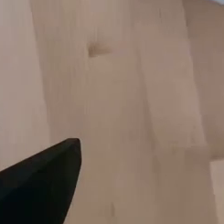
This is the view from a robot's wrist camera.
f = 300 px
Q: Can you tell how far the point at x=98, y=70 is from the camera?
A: The estimated depth of the point at x=98, y=70 from the camera is 280 mm.
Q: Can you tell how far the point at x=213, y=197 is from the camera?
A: The estimated depth of the point at x=213, y=197 from the camera is 266 mm.
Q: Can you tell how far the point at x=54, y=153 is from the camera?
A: The estimated depth of the point at x=54, y=153 from the camera is 93 mm.
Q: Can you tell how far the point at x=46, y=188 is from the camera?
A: The estimated depth of the point at x=46, y=188 from the camera is 86 mm.
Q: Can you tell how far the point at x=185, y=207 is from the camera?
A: The estimated depth of the point at x=185, y=207 from the camera is 270 mm.
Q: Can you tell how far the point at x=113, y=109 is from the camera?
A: The estimated depth of the point at x=113, y=109 from the camera is 278 mm.
